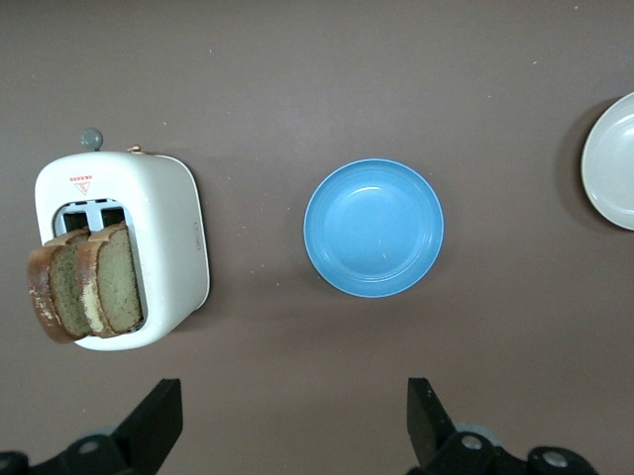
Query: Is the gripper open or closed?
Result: The gripper is open.
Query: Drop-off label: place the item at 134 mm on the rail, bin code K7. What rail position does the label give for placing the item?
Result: 134 mm
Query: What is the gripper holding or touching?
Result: Nothing
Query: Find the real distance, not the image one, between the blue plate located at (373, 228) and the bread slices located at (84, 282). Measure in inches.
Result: 14.4 inches
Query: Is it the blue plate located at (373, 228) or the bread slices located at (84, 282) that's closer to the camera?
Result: the bread slices
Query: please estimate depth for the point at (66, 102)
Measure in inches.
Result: 21.5 inches
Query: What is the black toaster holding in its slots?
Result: The toaster is white, and it holds bread.
